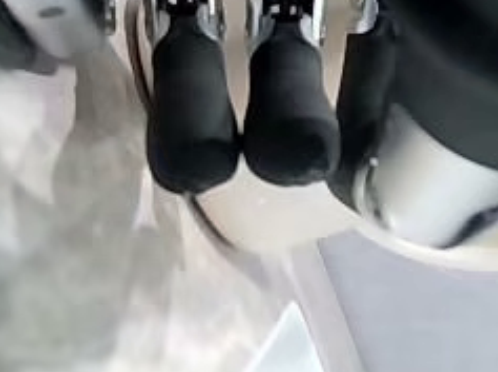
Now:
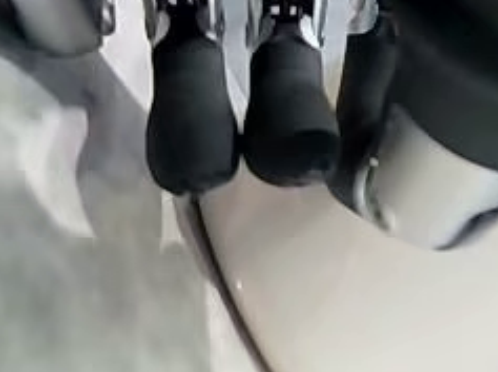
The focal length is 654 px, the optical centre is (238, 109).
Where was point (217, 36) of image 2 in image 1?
on the gripper
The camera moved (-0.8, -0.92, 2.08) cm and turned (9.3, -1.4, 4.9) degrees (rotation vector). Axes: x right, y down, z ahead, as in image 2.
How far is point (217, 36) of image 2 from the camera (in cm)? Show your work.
Match in image 1: it moves with the camera, so can't triangulate
Depth ≈ 14.7 cm
